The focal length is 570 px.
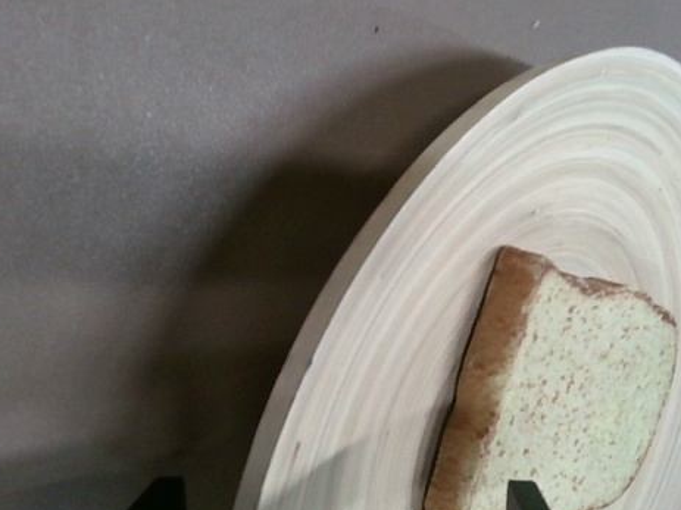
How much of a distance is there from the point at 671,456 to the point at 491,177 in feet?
0.82

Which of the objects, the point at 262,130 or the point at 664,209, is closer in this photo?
the point at 262,130

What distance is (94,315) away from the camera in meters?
0.14

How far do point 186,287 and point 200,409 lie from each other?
35 millimetres

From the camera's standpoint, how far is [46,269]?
12.9 cm

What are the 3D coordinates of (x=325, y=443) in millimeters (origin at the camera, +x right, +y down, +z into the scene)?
(-4, 46, 137)

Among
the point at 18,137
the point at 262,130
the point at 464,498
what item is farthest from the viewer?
the point at 464,498

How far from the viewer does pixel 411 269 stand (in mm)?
146

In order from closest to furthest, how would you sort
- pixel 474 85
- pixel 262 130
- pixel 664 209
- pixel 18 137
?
1. pixel 18 137
2. pixel 262 130
3. pixel 474 85
4. pixel 664 209

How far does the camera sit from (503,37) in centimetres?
20.4

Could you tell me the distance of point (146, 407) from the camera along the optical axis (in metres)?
0.15

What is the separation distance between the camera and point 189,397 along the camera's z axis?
15.4cm

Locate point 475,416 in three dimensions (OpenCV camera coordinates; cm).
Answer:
(4.4, 5.3, 18.0)

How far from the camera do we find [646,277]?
258 millimetres

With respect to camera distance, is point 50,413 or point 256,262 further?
point 256,262

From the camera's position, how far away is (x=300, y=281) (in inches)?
6.67

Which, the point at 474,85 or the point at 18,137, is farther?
the point at 474,85

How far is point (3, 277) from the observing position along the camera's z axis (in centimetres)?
12.4

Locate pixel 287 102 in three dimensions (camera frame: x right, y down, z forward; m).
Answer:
(-0.014, -0.041, 0.158)

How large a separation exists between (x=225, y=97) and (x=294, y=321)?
65mm

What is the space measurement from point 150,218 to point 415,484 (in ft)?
0.39

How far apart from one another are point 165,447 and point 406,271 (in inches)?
3.14

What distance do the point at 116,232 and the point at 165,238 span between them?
0.01 m
